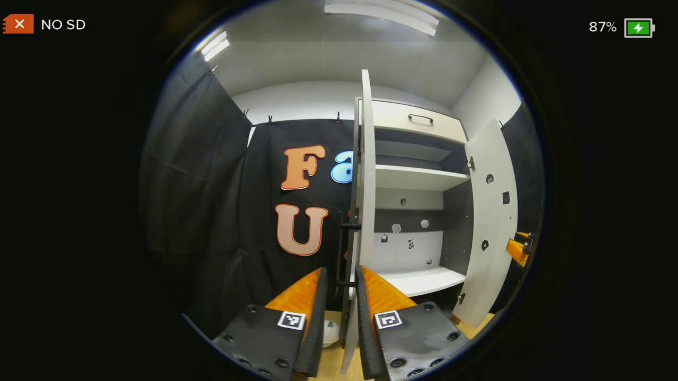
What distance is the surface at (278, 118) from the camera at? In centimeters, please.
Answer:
Approx. 148.3 cm
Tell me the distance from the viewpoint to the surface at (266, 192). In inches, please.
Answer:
Approx. 44.3 in
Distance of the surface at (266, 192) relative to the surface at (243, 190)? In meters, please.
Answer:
Approx. 0.196 m
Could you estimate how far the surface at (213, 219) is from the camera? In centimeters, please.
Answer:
Approx. 86.2 cm
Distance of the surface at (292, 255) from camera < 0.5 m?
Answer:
No
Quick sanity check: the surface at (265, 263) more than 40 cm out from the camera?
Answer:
Yes
